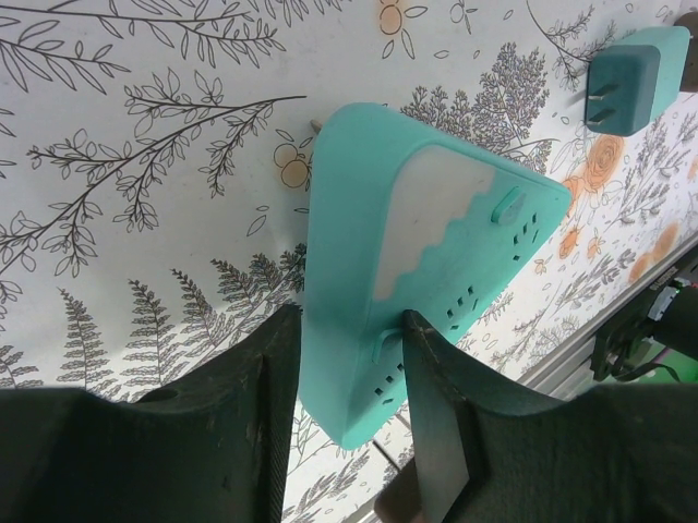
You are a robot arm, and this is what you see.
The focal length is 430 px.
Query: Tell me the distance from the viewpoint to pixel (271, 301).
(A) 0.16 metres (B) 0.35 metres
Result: (A)
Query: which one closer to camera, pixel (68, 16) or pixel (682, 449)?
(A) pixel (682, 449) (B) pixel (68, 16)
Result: (A)
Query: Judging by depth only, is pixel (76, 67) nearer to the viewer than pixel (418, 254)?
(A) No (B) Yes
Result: (B)
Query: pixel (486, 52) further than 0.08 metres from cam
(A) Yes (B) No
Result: (A)
